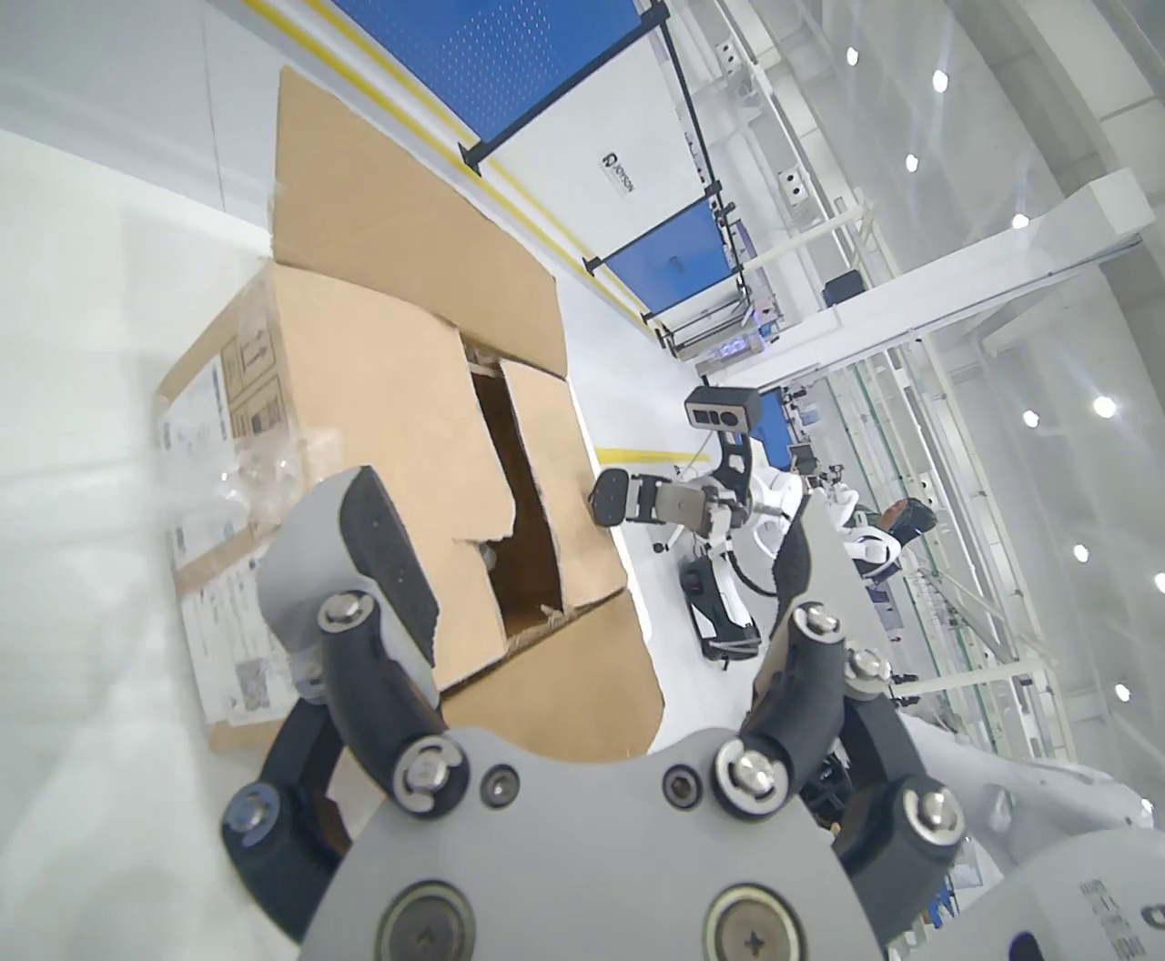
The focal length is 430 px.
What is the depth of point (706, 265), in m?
3.950
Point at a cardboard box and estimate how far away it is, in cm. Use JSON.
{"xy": [338, 361], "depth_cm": 22.5}
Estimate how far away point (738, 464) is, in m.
0.455
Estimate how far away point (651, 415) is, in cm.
378.0
